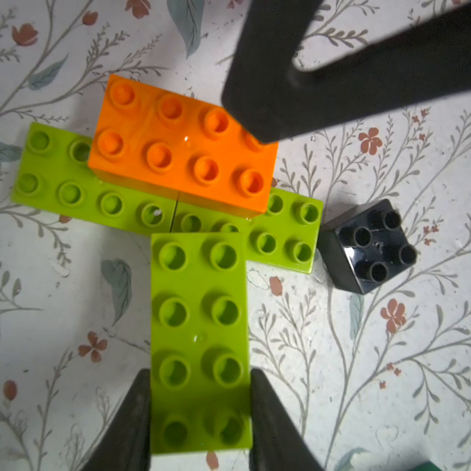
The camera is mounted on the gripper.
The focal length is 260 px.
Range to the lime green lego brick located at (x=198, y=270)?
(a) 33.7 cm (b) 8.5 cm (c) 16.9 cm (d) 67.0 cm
(b)

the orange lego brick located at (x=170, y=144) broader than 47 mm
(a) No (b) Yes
(a)

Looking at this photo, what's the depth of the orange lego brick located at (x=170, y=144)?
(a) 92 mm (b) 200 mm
(a)

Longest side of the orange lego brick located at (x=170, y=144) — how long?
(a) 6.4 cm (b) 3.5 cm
(a)

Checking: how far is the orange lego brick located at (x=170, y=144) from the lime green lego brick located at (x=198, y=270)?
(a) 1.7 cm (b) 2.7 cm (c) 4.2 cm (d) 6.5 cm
(c)

